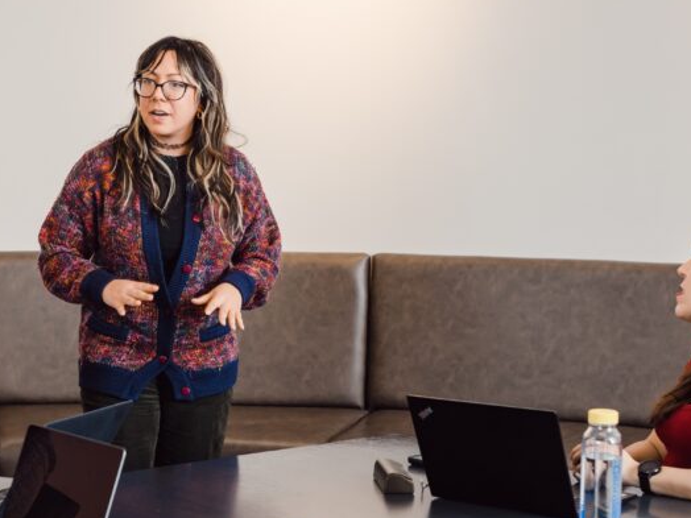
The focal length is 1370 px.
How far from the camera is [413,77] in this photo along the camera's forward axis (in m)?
5.01

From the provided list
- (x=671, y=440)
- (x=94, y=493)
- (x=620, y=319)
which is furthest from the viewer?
(x=620, y=319)

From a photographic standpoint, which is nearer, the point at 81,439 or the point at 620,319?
the point at 81,439

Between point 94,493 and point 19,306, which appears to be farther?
point 19,306

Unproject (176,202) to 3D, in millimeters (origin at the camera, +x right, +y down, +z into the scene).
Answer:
(-406, -136, 3266)

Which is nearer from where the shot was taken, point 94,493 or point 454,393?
point 94,493

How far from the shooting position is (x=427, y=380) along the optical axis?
471cm

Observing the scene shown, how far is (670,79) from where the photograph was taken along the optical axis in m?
4.78

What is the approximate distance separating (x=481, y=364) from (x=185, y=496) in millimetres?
2247

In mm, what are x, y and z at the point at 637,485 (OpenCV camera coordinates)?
(564, 439, 2676)

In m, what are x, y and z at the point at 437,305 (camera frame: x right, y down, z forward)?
(0.31, 0.16, 4.71)

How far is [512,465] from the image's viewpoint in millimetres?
2455

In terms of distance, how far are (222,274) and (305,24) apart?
76.5 inches

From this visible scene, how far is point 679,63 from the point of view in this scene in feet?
15.7

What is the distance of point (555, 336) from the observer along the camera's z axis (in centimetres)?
460

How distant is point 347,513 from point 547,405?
2244mm

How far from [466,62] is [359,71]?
39 cm

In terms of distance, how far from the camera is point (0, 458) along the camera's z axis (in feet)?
13.4

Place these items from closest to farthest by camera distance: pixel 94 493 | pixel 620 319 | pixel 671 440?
1. pixel 94 493
2. pixel 671 440
3. pixel 620 319

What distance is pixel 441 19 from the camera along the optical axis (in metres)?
4.98

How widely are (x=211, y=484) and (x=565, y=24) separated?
2741 millimetres

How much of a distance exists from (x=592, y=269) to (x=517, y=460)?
2.23m

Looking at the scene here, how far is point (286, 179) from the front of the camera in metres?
5.11
